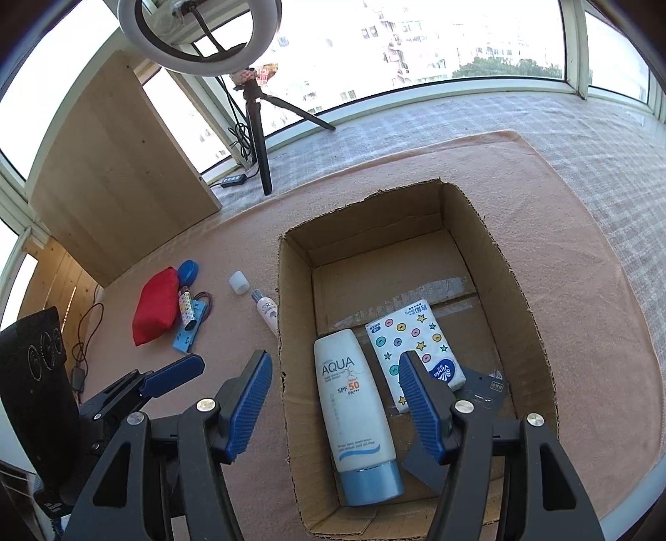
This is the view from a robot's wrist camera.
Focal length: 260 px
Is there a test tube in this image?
nope

Where in the image do you see the open cardboard box, and how far from the camera (in meters)? (Use "n/a" if it's out of view.)
501,284, 0.158 m

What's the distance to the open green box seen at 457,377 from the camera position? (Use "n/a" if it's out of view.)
n/a

Which one is closer to the lens, the point at 512,111 or the dark card seen at 487,388, in this image? (Use "n/a" if it's out of view.)
The dark card seen at 487,388 is closest.

Say the depth of the red pouch. (Use "n/a" if it's out of view.)
0.309 m from the camera.

Is there a white AQUA sunscreen tube in this image?
yep

